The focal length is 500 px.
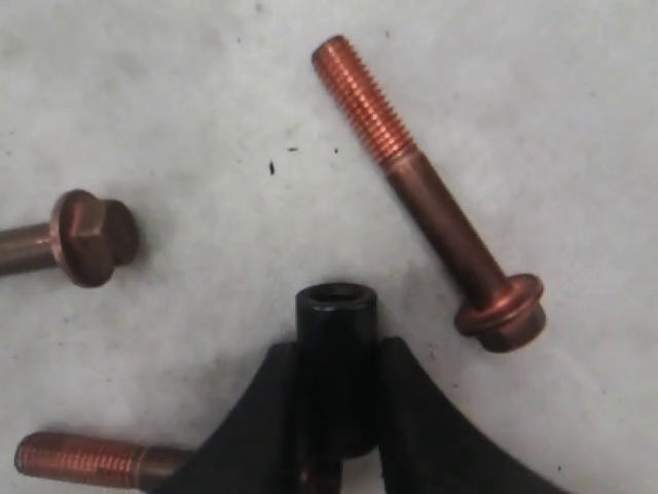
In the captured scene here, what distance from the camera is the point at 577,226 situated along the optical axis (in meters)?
0.122

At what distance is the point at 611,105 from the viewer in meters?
0.117

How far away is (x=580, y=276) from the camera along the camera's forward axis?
12.4 cm

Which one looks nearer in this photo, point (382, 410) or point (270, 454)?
point (270, 454)

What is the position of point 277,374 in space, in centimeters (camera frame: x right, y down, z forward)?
(-1.1, 2.9, 9.9)

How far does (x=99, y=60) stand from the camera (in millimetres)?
109

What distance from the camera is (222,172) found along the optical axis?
0.115 metres

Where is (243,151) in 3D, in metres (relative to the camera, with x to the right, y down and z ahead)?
(-0.021, -0.017, 0.114)

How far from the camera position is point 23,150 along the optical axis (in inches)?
4.42

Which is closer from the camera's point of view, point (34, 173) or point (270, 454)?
point (270, 454)

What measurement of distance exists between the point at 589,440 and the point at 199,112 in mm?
127

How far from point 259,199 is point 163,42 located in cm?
3.9

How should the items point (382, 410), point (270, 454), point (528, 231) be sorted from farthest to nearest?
point (528, 231) → point (382, 410) → point (270, 454)

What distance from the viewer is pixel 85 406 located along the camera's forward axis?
0.406ft

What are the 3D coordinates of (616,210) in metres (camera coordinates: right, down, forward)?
(0.067, -0.003, 0.121)

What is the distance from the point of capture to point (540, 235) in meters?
0.121

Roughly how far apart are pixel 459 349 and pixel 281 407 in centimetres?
5.5

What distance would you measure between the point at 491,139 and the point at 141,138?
3.12 inches

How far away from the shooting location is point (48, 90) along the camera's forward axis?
0.110m

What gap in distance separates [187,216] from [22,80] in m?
0.045

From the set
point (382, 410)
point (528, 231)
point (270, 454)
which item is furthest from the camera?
point (528, 231)

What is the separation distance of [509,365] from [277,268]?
0.063 m

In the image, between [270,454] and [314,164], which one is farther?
[314,164]
